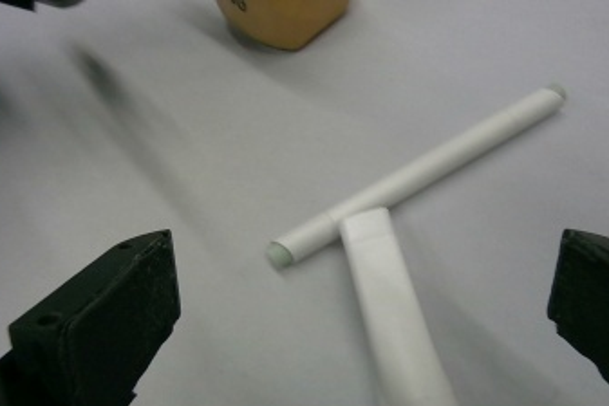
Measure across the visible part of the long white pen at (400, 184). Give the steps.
Physical span ≈ 14.4 cm
Edge pixels: (272, 259), (562, 90)
Span in the image = sqrt((562 - 272)^2 + (259 - 90)^2) = 336 px
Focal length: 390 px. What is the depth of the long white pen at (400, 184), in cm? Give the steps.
Distance from the camera = focal length * physical span / span in the image = 390 * 14.4 / 336 = 16.7 cm
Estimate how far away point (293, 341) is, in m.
0.148
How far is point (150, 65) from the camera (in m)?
0.240
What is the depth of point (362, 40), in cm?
22.0
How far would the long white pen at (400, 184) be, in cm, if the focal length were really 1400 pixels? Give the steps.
Distance from the camera = focal length * physical span / span in the image = 1400 * 14.4 / 336 = 60.0 cm
